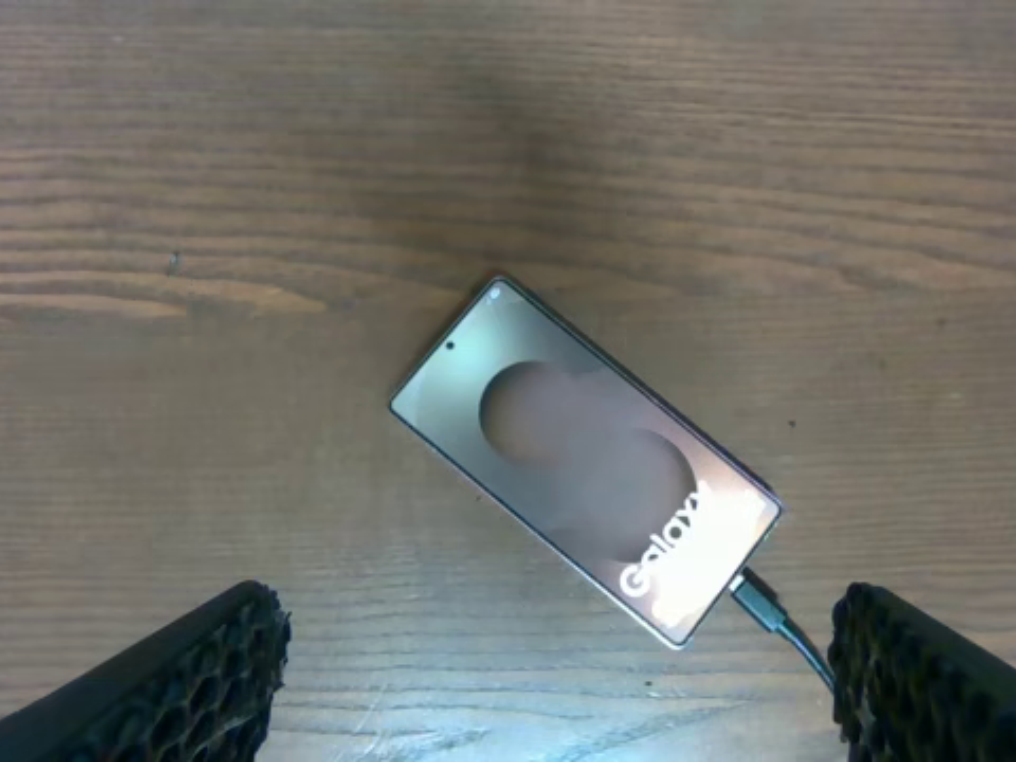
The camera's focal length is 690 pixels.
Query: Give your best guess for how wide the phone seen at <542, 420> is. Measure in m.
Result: 0.078 m
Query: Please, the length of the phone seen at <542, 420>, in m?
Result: Estimated 0.160 m.
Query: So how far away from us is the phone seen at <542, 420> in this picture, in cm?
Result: It's about 29.4 cm away.
